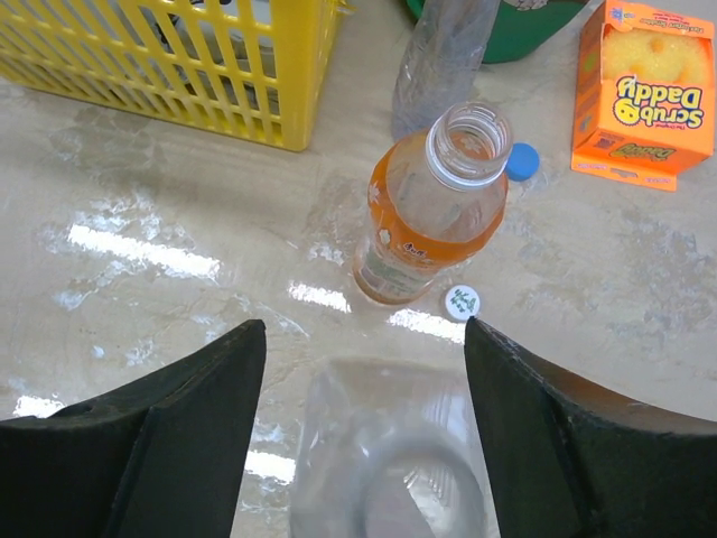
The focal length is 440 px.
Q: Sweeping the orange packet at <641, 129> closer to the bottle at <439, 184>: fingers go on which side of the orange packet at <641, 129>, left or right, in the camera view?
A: right
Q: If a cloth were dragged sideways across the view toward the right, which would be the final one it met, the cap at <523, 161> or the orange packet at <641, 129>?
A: the orange packet
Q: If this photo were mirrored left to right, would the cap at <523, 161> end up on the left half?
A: yes
